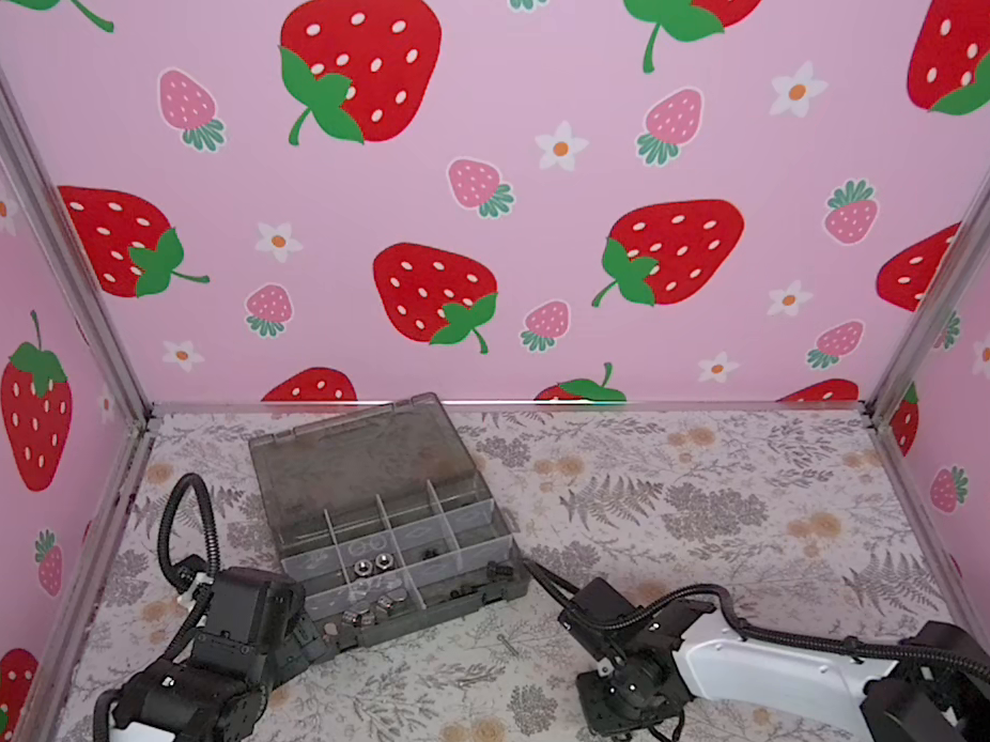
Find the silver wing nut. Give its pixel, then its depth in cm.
(360, 618), 98.2 cm
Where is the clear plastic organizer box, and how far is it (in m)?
(390, 524), 1.022 m
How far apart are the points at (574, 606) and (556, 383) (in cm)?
56.9
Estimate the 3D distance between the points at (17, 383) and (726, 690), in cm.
87.6
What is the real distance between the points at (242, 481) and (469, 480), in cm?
33.6
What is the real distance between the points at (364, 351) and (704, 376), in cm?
53.5
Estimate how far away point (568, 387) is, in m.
1.25
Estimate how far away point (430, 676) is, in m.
0.95
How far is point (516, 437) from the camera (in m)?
1.20
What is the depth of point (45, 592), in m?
1.01
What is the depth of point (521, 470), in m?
1.16
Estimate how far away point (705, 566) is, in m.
1.05
